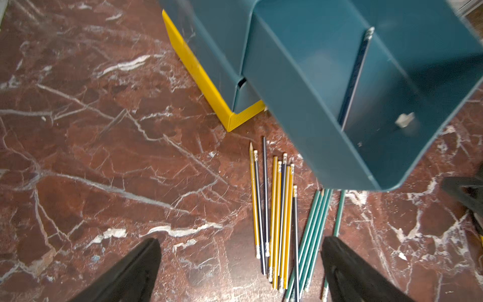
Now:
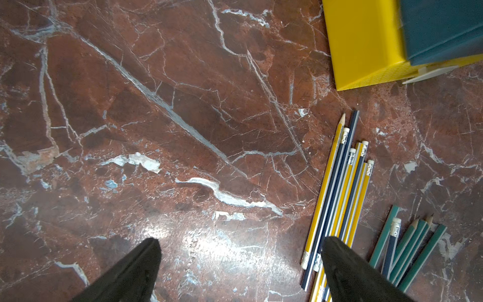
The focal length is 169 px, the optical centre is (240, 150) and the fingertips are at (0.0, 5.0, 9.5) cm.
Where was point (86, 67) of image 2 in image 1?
[63, 189]
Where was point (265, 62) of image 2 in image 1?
[177, 135]
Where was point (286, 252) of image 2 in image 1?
[235, 253]
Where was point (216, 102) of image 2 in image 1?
[153, 173]
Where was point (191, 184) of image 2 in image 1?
[151, 234]
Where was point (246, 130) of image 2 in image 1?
[178, 182]
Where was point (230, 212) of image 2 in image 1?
[184, 242]
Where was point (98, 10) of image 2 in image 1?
[64, 153]
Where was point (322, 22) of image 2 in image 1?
[204, 97]
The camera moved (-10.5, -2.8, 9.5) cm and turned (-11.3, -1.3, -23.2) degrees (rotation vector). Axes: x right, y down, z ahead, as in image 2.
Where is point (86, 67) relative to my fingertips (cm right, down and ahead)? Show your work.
Same point in image 1: (63, 189)
Lens distortion: small, but non-square pixels can throw off triangulation
Depth by eye ≈ 16.5 cm
Right of the camera ≈ -15.1 cm
Down from the camera ≈ -7.6 cm
From the fingertips = (right, down, depth) − fingertips = (-15.1, -7.6, 16.5) − (0.0, 5.0, 9.5) = (-15.1, -12.6, 7.0) cm
Is that point where the fingertips would close? no
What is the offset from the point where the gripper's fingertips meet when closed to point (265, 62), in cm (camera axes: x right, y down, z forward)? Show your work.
Same point in image 1: (177, 135)
Lens distortion: small
Corrected for the turn = (177, 135) rotated by (11.3, 1.3, 23.2) degrees = (196, 77)
Shift in x = 196 − 265 = -69 px
Pixels from centre = 196 − 240 = -44 px
Depth = (focal length × move right − pixels from centre × move ahead) ÷ shift = (169 × (-10.5) − (-44) × 9.5) ÷ (-69) = (-1774.5 − (-418)) ÷ (-69) = -1356.5 ÷ (-69) = 19.7 cm
Right of the camera ≈ 2.9 cm
Down from the camera ≈ -9.6 cm
From the fingertips = (right, down, depth) − fingertips = (2.9, -9.6, 19.7) − (0.0, 5.0, 9.5) = (2.9, -14.6, 10.2) cm
Is that point where the fingertips would close? no
